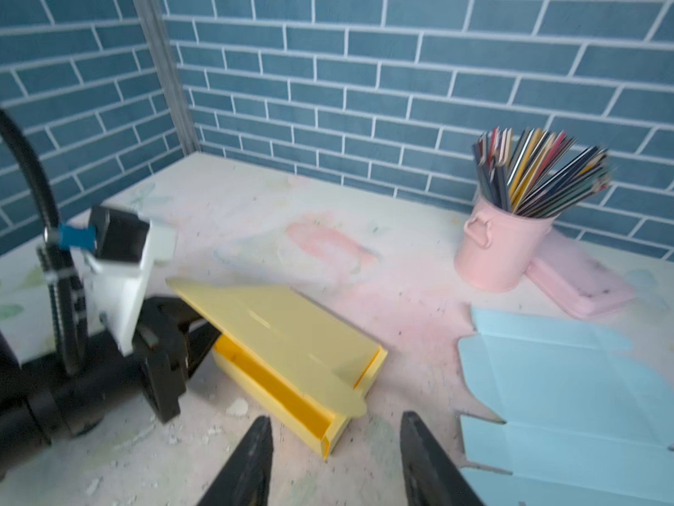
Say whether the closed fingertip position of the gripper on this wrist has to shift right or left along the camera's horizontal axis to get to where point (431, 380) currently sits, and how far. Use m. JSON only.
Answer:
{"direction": "right", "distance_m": 0.107}

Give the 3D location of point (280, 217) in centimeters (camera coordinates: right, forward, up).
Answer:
(-10.5, 54.0, 6.0)

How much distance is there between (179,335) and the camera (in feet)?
0.692

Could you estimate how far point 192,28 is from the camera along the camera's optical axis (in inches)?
24.37

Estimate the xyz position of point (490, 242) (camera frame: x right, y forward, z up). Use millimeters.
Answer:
(195, 367, 12)

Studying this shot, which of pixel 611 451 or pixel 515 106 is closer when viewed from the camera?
pixel 611 451

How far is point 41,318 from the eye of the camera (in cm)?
36.3

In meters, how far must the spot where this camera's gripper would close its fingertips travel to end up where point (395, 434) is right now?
0.220

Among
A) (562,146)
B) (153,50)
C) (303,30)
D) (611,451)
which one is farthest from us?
(153,50)

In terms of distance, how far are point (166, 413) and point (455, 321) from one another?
329 millimetres

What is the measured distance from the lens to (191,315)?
240 millimetres

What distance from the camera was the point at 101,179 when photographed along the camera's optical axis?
2.012 ft

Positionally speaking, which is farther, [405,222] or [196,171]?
[196,171]

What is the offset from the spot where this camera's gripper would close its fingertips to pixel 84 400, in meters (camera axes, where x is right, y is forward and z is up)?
(-0.166, 0.091, -0.038)

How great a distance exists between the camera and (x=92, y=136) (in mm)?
581

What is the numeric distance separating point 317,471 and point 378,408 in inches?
3.16

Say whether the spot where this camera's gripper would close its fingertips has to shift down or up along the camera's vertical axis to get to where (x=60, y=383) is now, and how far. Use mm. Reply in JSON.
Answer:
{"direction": "down", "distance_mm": 24}

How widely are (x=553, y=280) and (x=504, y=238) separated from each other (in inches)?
4.34

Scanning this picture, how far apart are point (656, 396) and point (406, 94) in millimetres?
505

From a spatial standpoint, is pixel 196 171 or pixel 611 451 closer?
pixel 611 451

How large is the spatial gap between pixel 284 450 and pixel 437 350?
0.649ft

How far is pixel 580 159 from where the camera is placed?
0.326 meters

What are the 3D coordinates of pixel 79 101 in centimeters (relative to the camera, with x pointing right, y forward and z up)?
(-49.2, 55.0, 27.0)

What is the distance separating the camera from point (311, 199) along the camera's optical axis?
0.593 meters

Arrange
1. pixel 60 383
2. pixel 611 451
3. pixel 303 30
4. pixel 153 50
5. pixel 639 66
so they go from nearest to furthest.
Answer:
pixel 60 383, pixel 611 451, pixel 639 66, pixel 303 30, pixel 153 50

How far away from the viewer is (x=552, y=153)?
0.358 meters

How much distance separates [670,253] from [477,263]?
371 mm
